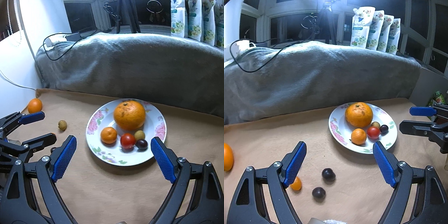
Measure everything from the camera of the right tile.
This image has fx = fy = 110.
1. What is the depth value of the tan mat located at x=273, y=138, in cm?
23.2 cm.
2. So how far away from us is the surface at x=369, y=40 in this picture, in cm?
39.6 cm.
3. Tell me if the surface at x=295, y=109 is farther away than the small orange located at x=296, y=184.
Yes.
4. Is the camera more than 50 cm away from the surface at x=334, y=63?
No.
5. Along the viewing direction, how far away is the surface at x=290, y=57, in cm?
20.5 cm.
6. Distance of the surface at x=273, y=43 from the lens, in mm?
699 mm.
